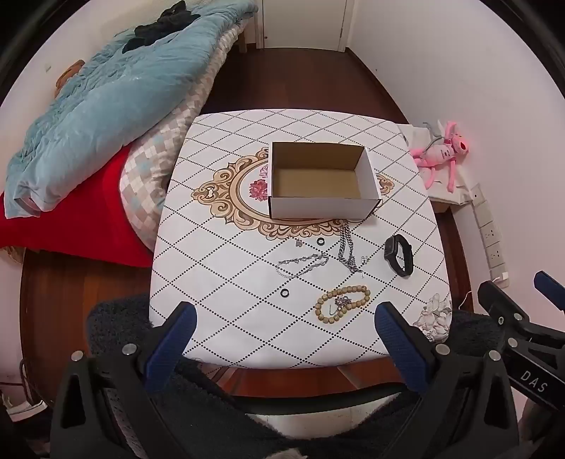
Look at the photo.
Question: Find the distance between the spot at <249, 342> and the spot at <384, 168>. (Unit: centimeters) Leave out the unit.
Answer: 43.7

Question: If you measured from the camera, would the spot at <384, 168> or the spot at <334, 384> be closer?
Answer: spot at <384, 168>

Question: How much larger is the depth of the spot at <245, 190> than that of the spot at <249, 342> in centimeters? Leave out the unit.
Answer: 9.5

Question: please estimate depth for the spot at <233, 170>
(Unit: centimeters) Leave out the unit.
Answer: 41.3

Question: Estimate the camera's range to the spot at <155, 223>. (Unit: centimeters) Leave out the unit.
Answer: 41.4

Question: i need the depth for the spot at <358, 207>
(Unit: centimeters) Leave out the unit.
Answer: 33.5

